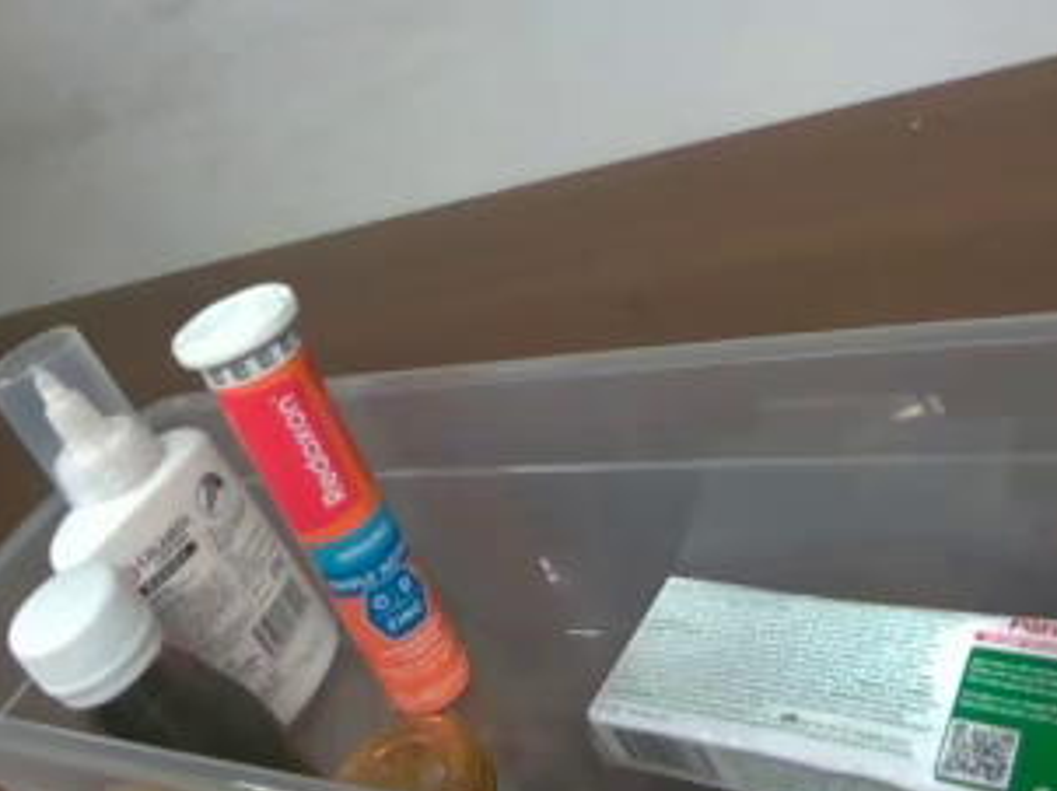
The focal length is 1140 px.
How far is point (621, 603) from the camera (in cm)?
35.3
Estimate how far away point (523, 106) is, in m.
0.670
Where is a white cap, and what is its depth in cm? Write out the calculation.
Position in the image: (82, 635)
Opposite edges: (39, 681), (130, 590)
Size in the image = sqrt((130 - 39)**2 + (681 - 590)**2) = 129 px
Real size ~ 2.8 cm
Distance from the camera = focal length * real size / size in the image = 1140 * 2.8 / 129 = 24.7 cm
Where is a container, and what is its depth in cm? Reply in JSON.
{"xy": [1023, 463], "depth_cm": 25.4}
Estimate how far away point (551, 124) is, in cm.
66.9
